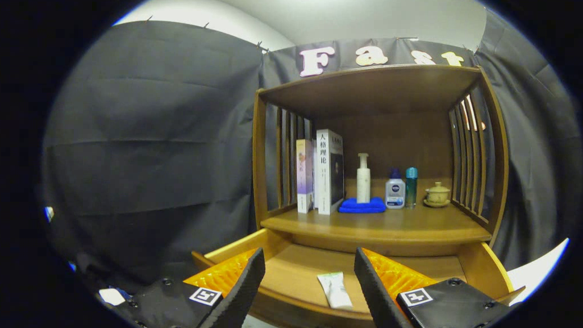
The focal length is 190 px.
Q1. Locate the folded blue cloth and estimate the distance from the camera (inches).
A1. [362, 206], 19.4 inches

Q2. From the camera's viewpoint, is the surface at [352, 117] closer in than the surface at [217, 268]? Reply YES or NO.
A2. NO.

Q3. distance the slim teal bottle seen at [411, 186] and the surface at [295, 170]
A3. roughly 14.6 inches

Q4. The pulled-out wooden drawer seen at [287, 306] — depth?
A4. Approximately 6.6 inches.

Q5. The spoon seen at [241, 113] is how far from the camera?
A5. I can't see the spoon here.

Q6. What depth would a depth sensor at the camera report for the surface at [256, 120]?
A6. I'd say 18.3 inches.

